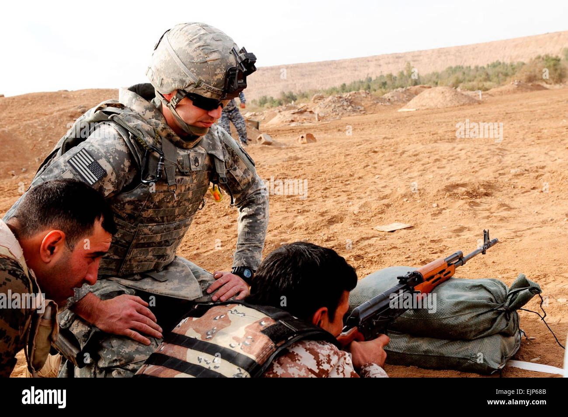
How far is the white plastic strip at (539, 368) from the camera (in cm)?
310.5
